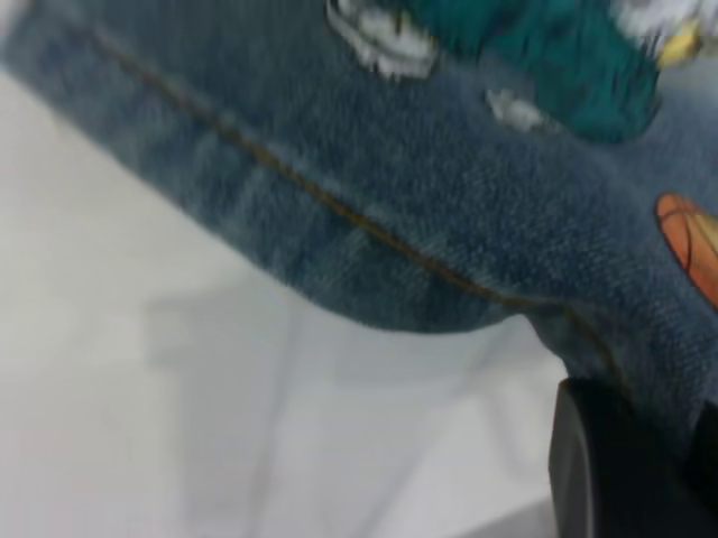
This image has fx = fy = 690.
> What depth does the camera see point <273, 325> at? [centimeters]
21.9
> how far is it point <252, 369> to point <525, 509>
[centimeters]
11.4
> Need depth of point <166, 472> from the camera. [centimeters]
22.6
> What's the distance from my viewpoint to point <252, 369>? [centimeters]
22.1
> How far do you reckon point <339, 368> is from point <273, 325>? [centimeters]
2.6
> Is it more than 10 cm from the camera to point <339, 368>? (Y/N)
Y
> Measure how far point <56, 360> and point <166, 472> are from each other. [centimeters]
5.1
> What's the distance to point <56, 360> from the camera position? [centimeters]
21.0
